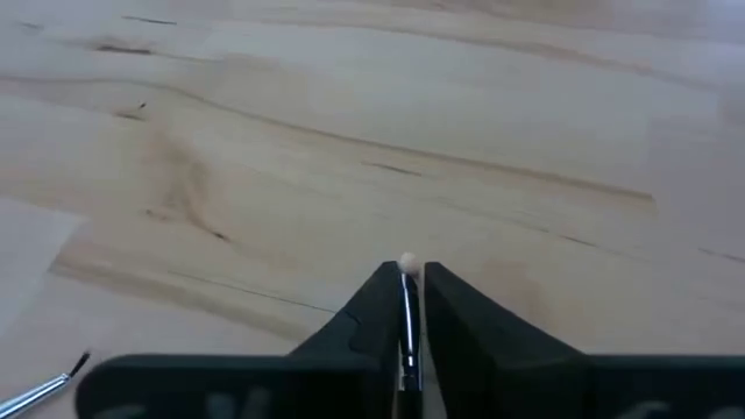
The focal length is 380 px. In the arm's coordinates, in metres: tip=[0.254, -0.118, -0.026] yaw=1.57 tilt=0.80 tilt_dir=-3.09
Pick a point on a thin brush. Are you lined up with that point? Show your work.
Thin brush: pixel (408, 320)
Where the gripper would land if lowered straight down: (409, 275)
Error right in the picture ≈ -0.001 m
Error up in the picture ≈ -0.013 m
Picture right, in the arm's axes = (cos(yaw), sin(yaw)) = (cos(1.57), sin(1.57)) = (0.001, 1.000)
Picture up, in the arm's axes = (-sin(yaw), cos(yaw)) = (-1.000, 0.001)
Move = error right × picture right + error up × picture up = -0.001 × (0.001, 1.000) + (-0.013) × (-1.000, 0.001) = (0.013, -0.001) m
New position = tip + move = (0.254, -0.118) + (0.013, -0.001) = (0.267, -0.119) m
Distance to move = √(0.013² + (-0.001)²) = 0.013 m
Lined up (within 0.02 m)? 0.013 < 0.02, so yes
